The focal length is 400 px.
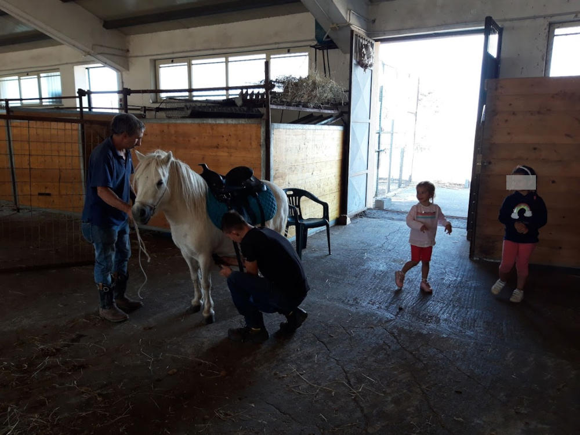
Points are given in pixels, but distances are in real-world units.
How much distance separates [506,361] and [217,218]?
2.13 metres

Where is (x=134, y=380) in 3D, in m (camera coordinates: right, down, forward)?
(-0.90, 0.95, 2.32)

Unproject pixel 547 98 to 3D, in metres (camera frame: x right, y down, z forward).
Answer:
(2.57, -1.18, 4.00)

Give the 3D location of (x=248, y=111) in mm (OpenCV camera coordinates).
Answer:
(-569, -1452, 5496)

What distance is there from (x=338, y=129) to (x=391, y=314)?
11.8 ft

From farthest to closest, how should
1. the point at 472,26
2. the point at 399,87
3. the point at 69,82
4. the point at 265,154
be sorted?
the point at 69,82
the point at 399,87
the point at 472,26
the point at 265,154

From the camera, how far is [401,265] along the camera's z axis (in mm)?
4438

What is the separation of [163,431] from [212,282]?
6.47 feet

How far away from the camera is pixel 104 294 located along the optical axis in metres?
3.05

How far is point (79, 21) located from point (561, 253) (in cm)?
1000

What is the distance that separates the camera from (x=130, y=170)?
311cm

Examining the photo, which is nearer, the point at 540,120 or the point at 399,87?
the point at 540,120

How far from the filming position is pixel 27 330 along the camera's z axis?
2.91 metres

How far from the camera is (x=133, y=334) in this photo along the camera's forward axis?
287 cm

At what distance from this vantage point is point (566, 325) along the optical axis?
3008 millimetres

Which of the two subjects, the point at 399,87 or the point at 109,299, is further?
the point at 399,87

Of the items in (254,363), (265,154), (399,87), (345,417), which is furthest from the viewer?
(399,87)

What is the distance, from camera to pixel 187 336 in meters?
2.84

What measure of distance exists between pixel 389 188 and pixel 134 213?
7002 millimetres

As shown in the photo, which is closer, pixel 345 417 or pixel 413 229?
pixel 345 417

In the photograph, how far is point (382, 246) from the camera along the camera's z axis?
16.8 ft

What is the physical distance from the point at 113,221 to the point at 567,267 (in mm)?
4325

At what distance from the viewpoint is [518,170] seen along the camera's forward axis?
134 inches
